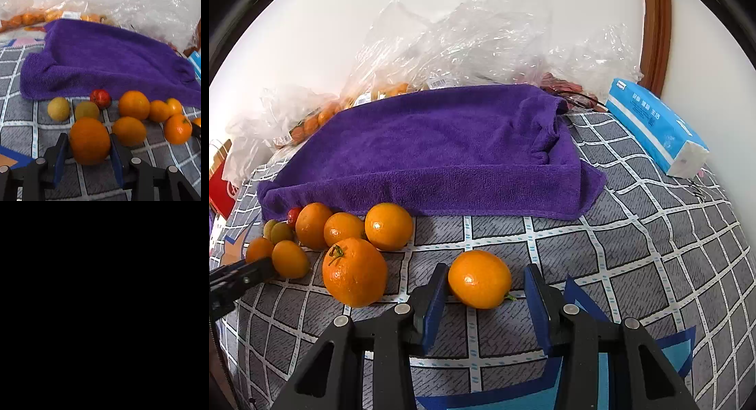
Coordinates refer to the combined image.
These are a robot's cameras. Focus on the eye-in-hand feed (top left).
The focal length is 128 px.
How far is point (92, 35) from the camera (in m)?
0.269
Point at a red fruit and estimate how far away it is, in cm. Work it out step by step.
Pixel: (100, 97)
Edges: (92, 91), (110, 105)
Size in the image = √((110 − 92)² + (105 − 91)²) = 23 px
True size ≈ 2.7 cm
Distance = focal length × true size / size in the image = 128 × 2.7 / 23 = 15.0 cm
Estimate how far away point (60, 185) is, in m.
0.093
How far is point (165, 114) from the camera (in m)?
0.149
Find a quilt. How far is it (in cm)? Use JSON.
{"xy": [11, 76], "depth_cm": 15.6}
